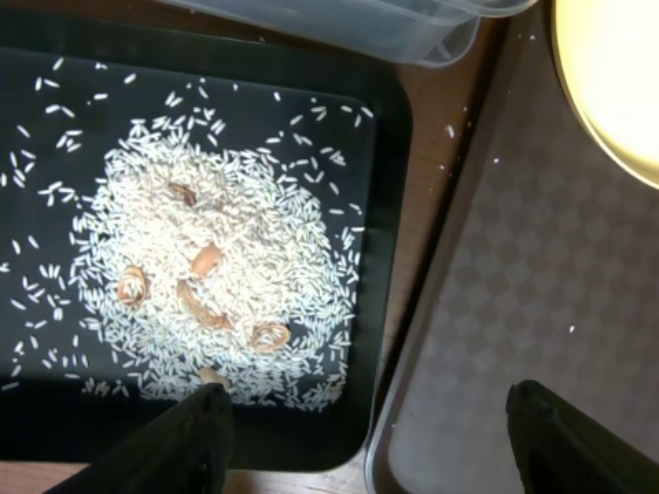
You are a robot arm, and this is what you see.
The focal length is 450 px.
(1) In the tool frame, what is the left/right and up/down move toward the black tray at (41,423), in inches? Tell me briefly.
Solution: Go 6 inches left and 4 inches down.
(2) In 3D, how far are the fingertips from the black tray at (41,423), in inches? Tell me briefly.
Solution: The gap is 8 inches.
